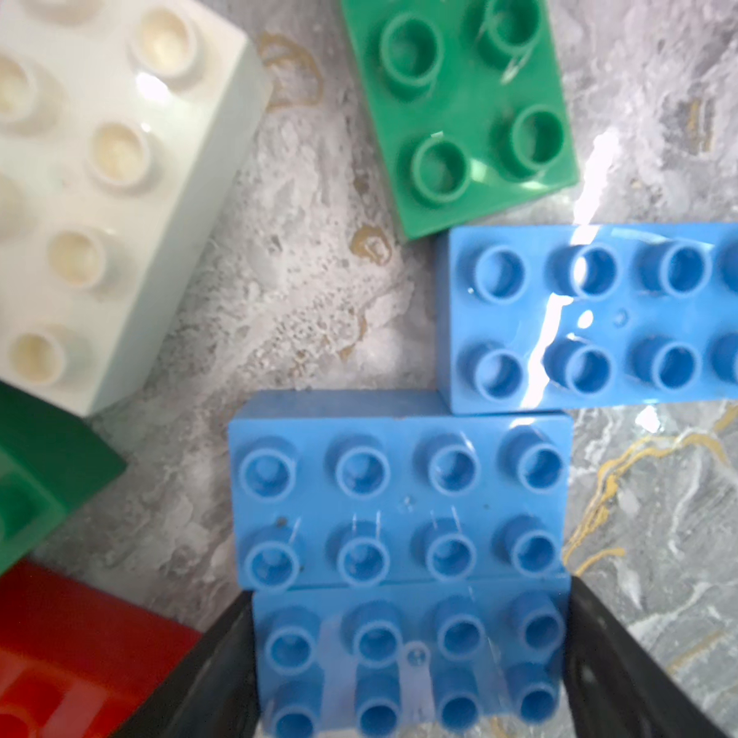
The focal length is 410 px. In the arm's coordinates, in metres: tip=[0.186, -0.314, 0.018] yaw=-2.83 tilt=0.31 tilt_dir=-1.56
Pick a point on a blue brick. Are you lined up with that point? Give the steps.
Blue brick: at (412, 659)
Spot straight below the gripper: (416, 596)
Error right in the image ≈ -0.002 m
Error up in the image ≈ -0.003 m
Image right, in the arm's axes = (cos(yaw), sin(yaw)) = (cos(-2.83), sin(-2.83)) = (-0.952, -0.307)
Image up, in the arm's axes = (-sin(yaw), cos(yaw)) = (0.307, -0.952)
Move = error right × image right + error up × image up = -0.002 × (-0.952, -0.307) + (-0.003) × (0.307, -0.952) = (0.001, 0.003) m
New position = tip + move = (0.186, -0.314) + (0.001, 0.003) = (0.187, -0.311) m
Distance to move = √(0.001² + 0.003²) = 0.003 m
Lined up (within 0.02 m)? 0.003 < 0.02, so yes
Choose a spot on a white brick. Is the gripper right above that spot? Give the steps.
White brick: at (74, 198)
Spot straight below the gripper: (416, 596)
Error right in the image ≈ -0.054 m
Error up in the image ≈ 0.078 m
Image right, in the arm's axes = (cos(yaw), sin(yaw)) = (cos(-2.83), sin(-2.83)) = (-0.952, -0.307)
Image up, in the arm's axes = (-sin(yaw), cos(yaw)) = (0.307, -0.952)
Move = error right × image right + error up × image up = -0.054 × (-0.952, -0.307) + 0.078 × (0.307, -0.952) = (0.075, -0.058) m
New position = tip + move = (0.186, -0.314) + (0.075, -0.058) = (0.261, -0.372) m
Distance to move = √(0.075² + (-0.058)²) = 0.095 m
Lined up (within 0.02 m)? 0.095 ≥ 0.02, so no
